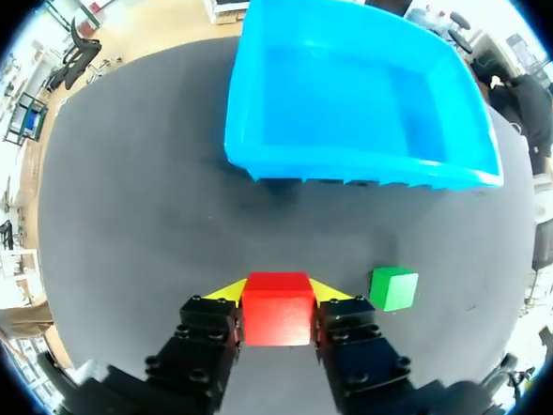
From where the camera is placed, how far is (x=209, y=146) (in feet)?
0.52

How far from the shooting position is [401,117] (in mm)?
154

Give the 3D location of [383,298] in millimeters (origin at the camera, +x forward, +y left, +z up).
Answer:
(125, -83, -70)

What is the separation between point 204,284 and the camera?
0.491 ft

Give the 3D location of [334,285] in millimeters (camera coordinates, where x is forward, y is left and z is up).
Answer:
(149, -48, -64)

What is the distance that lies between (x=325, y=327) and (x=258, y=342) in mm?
39

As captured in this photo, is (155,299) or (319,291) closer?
(319,291)

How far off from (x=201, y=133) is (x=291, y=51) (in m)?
0.12

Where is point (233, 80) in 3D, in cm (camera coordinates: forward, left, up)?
(8.6, 2.3, 6.6)

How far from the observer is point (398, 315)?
14.5 centimetres

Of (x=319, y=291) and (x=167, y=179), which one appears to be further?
(x=167, y=179)

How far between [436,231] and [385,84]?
162mm

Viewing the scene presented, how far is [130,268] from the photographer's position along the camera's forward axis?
0.490ft

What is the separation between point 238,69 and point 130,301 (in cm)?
22.6

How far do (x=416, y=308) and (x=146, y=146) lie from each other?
318 mm

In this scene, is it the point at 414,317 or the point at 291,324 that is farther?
the point at 414,317

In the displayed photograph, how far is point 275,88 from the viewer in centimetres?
15.4

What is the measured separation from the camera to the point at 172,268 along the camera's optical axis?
5.94 inches

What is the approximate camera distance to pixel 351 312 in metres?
0.07

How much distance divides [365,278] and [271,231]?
0.09 m

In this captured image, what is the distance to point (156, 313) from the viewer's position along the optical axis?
147mm
